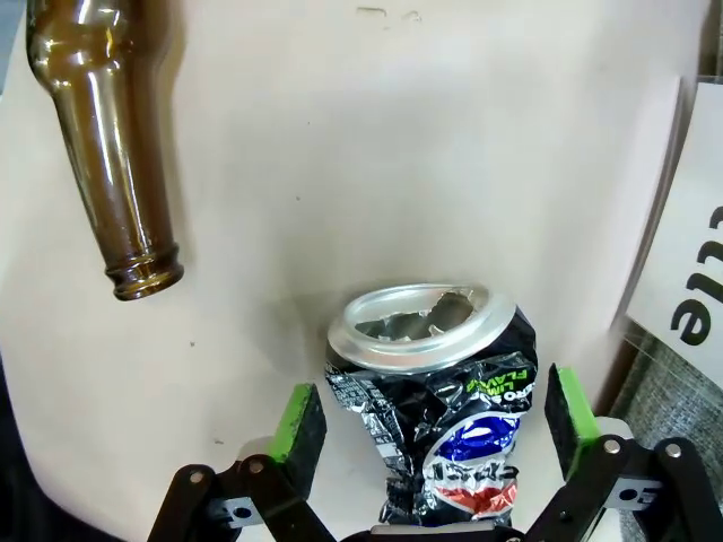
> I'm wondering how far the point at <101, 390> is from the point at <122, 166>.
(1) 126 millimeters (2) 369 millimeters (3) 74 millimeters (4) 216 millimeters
(1)
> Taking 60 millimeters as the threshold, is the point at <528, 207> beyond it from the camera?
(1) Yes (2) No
(1)
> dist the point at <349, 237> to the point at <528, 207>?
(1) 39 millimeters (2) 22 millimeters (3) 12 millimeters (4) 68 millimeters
(4)
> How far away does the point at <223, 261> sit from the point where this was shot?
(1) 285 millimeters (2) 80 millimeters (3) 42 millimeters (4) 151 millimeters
(4)
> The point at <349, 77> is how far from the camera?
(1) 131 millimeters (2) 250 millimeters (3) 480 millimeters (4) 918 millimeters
(1)
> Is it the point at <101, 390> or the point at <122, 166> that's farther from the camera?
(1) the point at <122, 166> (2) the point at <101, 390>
(2)
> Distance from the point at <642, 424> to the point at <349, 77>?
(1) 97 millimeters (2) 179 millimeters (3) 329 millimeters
(2)
